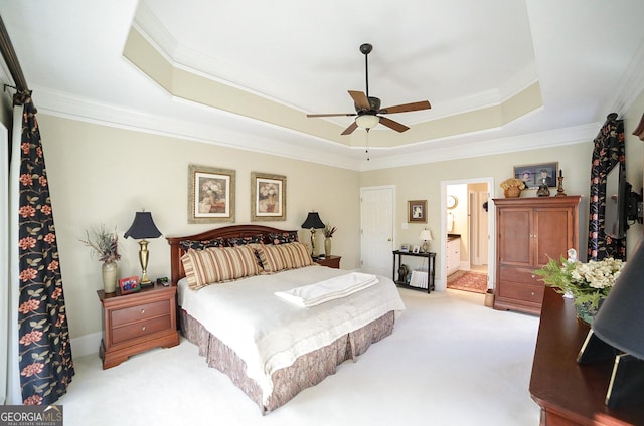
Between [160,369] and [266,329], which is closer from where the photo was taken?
[266,329]

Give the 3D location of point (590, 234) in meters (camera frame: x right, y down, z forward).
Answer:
(3.46, 0.28, 3.60)

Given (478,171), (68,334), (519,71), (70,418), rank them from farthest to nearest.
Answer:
(478,171) → (519,71) → (68,334) → (70,418)

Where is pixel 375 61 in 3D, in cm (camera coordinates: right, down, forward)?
(61, -172, 318)

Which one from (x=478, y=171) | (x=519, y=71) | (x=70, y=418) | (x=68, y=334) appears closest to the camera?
(x=70, y=418)

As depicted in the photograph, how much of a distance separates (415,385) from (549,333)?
1327 mm

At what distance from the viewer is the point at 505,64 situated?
10.6ft

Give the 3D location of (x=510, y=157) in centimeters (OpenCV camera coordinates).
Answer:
(308, -91, 456)

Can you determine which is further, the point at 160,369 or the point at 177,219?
the point at 177,219

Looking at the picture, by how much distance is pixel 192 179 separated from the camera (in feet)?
12.4

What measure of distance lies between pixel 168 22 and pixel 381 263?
5270 millimetres

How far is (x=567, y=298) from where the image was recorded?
221 cm

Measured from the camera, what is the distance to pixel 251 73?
3.51 metres

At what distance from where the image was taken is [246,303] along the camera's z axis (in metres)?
2.58

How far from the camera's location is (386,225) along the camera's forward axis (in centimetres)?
600

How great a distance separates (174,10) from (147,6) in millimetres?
208

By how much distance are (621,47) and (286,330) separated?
131 inches

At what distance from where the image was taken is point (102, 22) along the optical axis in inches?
72.2

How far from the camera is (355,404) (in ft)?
7.30

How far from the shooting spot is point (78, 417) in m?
2.07

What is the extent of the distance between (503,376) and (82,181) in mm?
4668

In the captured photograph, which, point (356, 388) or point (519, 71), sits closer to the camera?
point (356, 388)

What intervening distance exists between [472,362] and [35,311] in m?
3.86
